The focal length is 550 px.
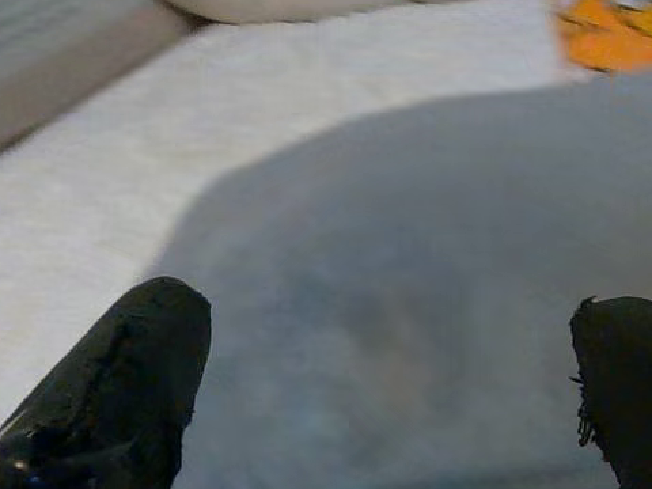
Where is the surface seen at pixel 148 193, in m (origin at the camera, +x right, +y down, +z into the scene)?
(-0.184, -0.052, 0.583)

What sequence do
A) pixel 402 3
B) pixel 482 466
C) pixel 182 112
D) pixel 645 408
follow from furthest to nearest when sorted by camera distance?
1. pixel 402 3
2. pixel 182 112
3. pixel 482 466
4. pixel 645 408

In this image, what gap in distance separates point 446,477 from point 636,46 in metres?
0.628

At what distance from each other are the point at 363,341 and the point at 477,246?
0.165 ft

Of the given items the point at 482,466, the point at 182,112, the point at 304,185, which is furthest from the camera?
the point at 182,112

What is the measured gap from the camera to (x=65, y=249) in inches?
20.55

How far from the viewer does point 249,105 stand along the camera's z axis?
2.408 feet

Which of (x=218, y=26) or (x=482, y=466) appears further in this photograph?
(x=218, y=26)

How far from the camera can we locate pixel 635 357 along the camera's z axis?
0.080 meters

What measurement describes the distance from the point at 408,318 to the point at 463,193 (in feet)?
0.166

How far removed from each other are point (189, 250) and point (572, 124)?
6.55 inches

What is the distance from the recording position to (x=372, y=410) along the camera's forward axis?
0.179 metres

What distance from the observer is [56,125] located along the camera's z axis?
2.645 feet

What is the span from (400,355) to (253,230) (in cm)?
8.0

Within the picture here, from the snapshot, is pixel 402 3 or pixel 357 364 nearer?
pixel 357 364

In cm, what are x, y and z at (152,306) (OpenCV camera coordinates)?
(-2.7, 1.0, 8.7)

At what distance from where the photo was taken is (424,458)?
17.7 centimetres

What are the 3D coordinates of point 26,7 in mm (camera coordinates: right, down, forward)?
(-436, -345, 827)

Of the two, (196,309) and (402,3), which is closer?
(196,309)

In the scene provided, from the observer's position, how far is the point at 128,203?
0.574 meters

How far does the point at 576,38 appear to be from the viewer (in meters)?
0.683

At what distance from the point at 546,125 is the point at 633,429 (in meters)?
0.166

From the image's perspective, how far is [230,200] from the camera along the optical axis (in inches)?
10.12
